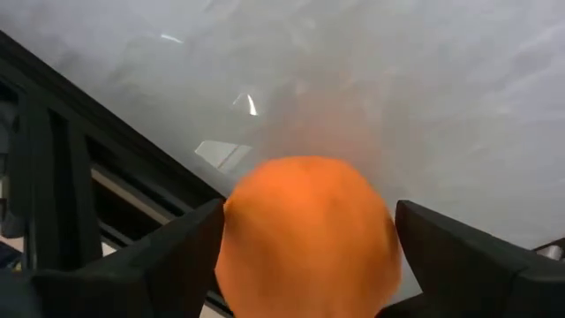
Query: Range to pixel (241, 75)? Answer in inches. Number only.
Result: 5.1
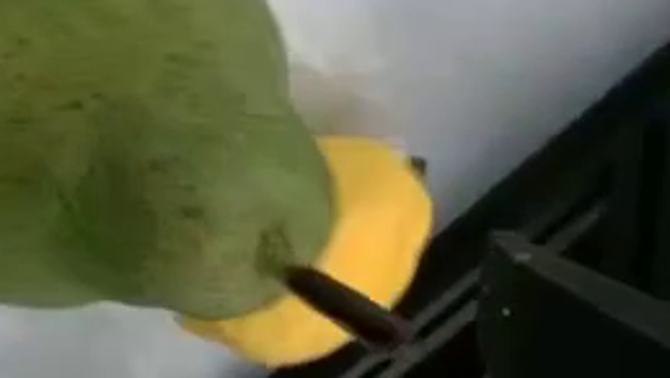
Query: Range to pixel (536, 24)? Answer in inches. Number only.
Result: 9.8
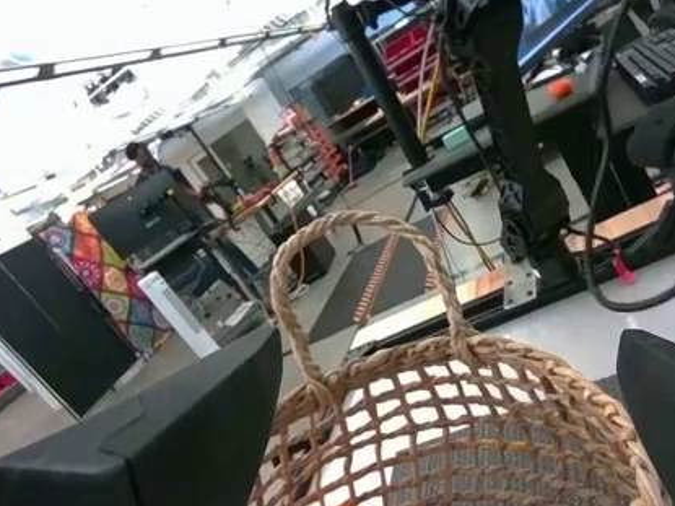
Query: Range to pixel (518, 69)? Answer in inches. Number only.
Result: 21.5
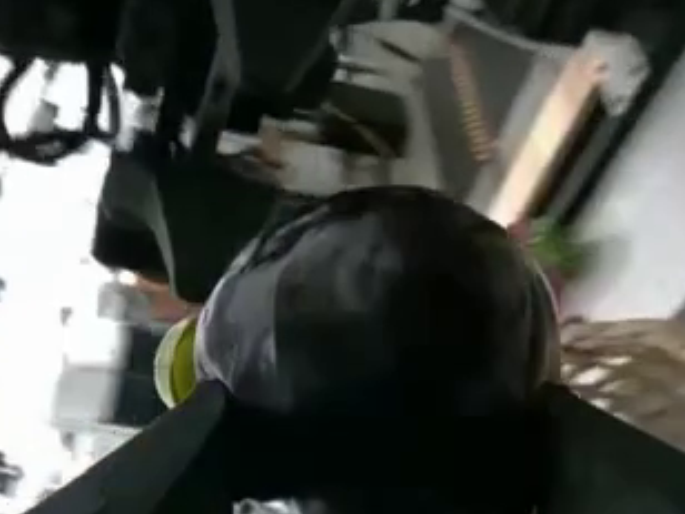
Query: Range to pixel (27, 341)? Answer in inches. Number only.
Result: 180.2
